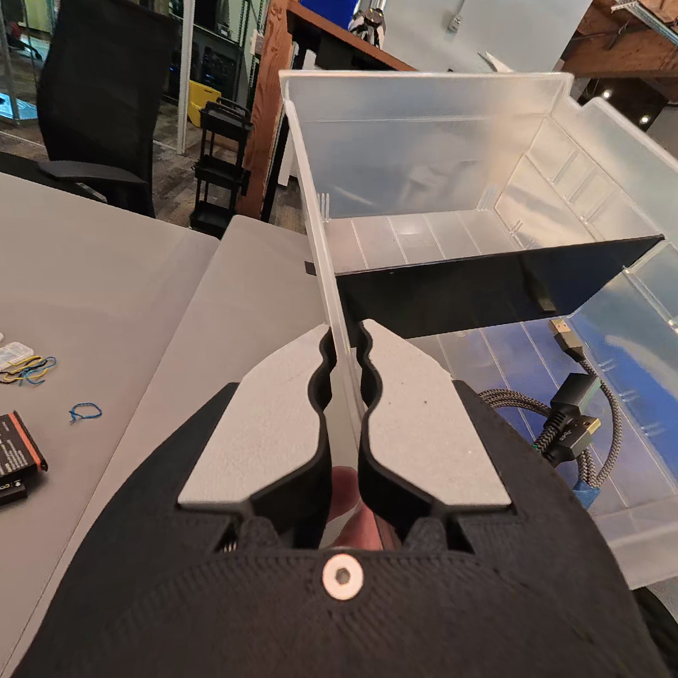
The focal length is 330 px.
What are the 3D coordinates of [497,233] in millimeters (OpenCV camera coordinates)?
(140, -91, 287)

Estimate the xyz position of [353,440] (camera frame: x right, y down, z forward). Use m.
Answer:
(0.014, 0.095, 0.296)

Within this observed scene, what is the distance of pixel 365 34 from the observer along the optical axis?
1451 mm

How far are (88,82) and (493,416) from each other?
1.474m

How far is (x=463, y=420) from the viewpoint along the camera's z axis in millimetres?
79

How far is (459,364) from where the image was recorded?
215 millimetres

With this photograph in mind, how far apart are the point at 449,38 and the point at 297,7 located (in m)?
3.504

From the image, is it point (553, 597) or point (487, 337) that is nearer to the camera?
point (553, 597)

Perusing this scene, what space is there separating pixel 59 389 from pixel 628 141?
0.476 meters

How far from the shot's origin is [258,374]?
9.7cm

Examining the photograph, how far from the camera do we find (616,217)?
0.688 feet

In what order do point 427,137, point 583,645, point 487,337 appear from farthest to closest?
1. point 427,137
2. point 487,337
3. point 583,645

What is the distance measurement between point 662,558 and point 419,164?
0.282 m

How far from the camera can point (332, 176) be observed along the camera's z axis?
266mm

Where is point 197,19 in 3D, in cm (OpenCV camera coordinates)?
(-194.3, -440.2, 474.9)

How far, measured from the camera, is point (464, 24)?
12.034ft

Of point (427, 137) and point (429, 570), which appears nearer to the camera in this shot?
point (429, 570)

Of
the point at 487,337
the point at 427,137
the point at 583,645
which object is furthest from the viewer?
the point at 427,137

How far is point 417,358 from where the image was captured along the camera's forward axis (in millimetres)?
102

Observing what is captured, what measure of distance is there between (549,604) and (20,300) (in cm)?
50.5

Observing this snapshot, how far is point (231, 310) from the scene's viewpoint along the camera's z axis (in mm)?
394

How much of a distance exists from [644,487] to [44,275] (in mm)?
607
